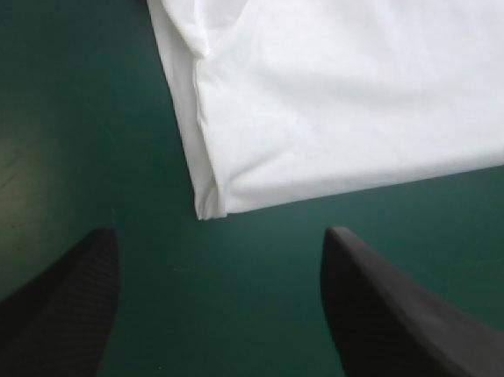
Sideways distance, fingertips to the white T-shirt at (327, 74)? Reply in plain English.
Approximately 6.2 centimeters right.

How much does the wrist need to advance for the fingertips to be even with the white T-shirt? Reply in plain English.
About 15.0 centimeters, forward only.

